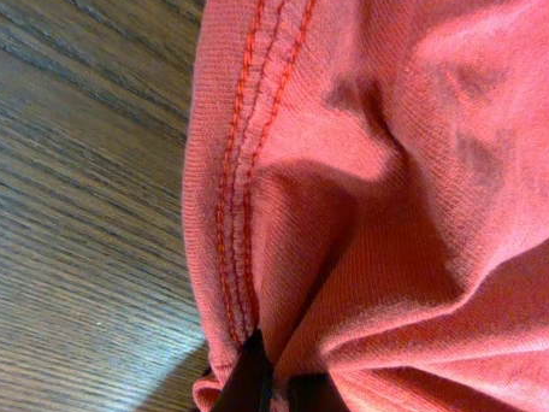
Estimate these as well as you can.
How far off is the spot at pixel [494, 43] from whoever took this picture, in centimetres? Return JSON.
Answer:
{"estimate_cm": 8}
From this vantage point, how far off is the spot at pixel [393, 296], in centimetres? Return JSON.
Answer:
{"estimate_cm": 8}
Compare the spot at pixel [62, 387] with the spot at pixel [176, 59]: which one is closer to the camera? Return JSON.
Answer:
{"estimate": "spot at pixel [176, 59]"}
